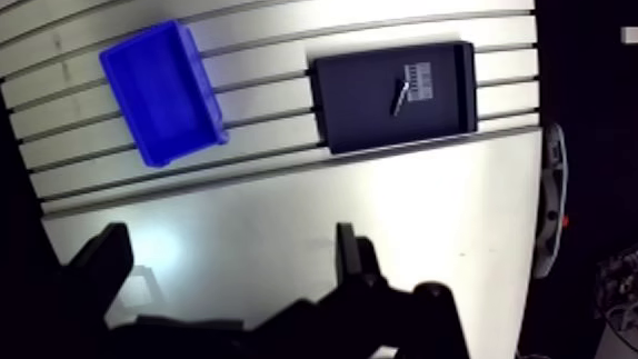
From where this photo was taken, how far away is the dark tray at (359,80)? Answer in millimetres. 541 millimetres
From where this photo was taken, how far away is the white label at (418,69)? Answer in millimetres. 539 millimetres
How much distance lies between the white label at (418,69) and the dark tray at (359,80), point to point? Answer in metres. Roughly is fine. 0.08 metres
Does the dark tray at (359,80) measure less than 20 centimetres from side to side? yes
